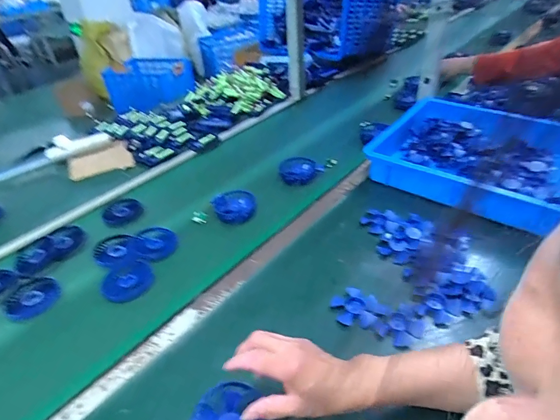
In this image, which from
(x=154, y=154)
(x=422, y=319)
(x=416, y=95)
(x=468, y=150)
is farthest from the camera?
(x=416, y=95)

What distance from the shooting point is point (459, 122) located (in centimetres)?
91.7

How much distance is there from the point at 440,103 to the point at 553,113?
0.306 m

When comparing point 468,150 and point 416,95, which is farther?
point 416,95

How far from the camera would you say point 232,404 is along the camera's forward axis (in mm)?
398

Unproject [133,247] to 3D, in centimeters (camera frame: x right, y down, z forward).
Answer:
(-28.4, 7.3, 70.5)

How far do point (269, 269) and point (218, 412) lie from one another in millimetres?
268

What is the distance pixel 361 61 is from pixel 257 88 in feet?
1.320

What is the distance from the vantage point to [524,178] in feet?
2.542

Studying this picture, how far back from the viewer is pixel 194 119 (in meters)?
1.140

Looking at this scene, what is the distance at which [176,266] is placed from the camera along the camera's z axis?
685 mm

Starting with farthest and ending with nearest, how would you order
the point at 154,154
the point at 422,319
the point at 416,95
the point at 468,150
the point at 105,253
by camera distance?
1. the point at 416,95
2. the point at 154,154
3. the point at 468,150
4. the point at 105,253
5. the point at 422,319

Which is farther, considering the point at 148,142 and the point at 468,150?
the point at 148,142

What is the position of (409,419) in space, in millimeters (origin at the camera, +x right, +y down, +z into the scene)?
(151, 245, 426)

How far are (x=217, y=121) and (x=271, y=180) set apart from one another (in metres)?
0.375

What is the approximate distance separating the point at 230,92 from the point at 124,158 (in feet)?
1.438

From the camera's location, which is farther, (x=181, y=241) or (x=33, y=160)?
(x=33, y=160)

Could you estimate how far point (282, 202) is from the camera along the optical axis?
802 millimetres

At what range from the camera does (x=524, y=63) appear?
99.8 cm

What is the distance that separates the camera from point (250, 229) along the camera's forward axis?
75.8 centimetres

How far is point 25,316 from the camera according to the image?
23.86 inches

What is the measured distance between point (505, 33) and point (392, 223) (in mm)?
1403

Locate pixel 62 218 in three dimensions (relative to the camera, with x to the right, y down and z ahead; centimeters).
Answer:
(-48.3, 1.9, 80.8)
